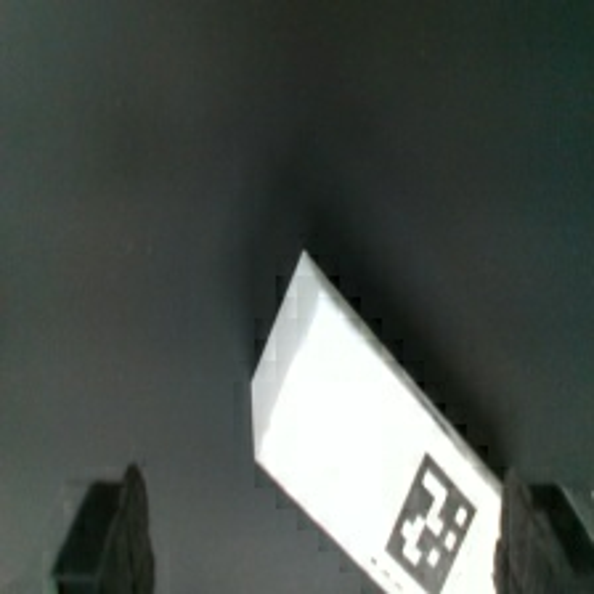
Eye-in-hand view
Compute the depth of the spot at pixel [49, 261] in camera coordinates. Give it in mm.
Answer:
It's about 124mm away.
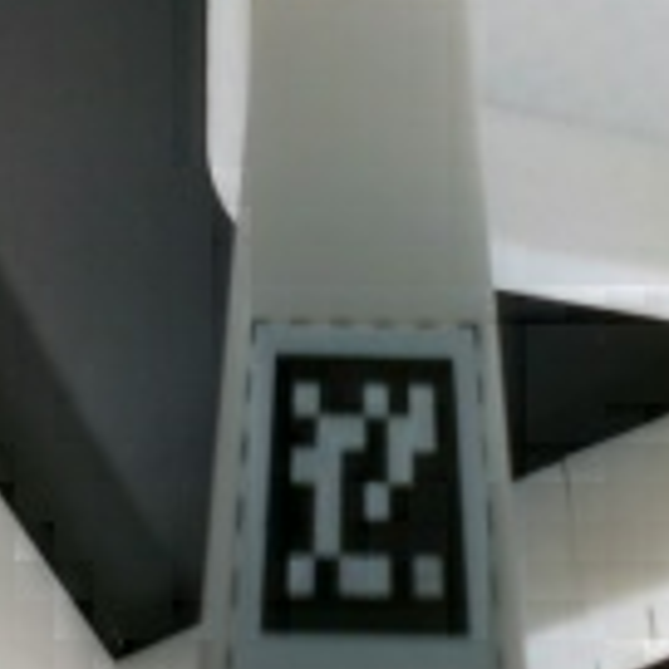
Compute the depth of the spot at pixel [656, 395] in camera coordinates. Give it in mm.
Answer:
It's about 211mm away.
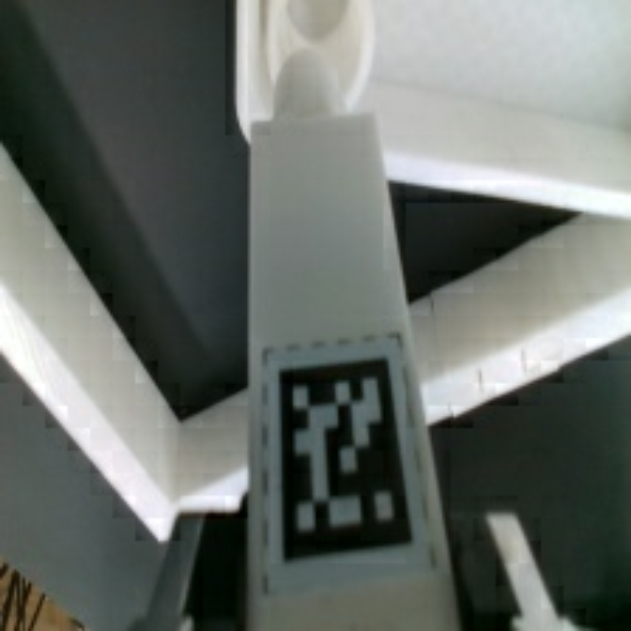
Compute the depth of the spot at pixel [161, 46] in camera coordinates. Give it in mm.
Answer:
It's about 166mm away.
